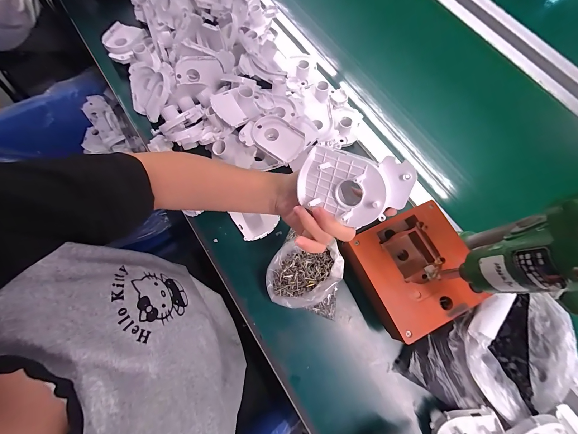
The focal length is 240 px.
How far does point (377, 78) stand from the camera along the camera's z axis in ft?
3.533

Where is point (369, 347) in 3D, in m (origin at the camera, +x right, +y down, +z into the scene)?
(0.124, 0.199, 0.376)

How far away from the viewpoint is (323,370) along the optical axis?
1.189 ft

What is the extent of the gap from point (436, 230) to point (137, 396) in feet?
1.329

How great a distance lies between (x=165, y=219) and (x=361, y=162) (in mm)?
601

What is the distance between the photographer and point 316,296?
0.349m

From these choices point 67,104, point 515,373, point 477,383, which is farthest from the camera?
point 67,104

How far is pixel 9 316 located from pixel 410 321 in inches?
15.43

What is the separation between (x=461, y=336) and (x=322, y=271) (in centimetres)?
20.1

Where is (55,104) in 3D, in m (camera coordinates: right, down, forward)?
(-0.621, -0.299, 0.651)

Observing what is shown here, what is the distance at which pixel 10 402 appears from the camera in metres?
0.159

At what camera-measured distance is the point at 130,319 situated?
24.5 centimetres

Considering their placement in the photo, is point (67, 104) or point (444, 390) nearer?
point (444, 390)

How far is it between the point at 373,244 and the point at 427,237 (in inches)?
3.32

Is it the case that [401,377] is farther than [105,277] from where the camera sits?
Yes

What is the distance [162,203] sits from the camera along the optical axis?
329 mm

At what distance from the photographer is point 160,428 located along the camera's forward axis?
0.702ft

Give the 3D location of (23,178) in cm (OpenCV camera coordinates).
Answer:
(-22.4, -3.2, 20.6)

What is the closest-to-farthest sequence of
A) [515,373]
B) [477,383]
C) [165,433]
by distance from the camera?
[165,433], [477,383], [515,373]

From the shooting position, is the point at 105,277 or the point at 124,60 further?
the point at 124,60

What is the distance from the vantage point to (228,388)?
312 mm

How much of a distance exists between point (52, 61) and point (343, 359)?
1.312 metres

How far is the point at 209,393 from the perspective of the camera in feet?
0.877
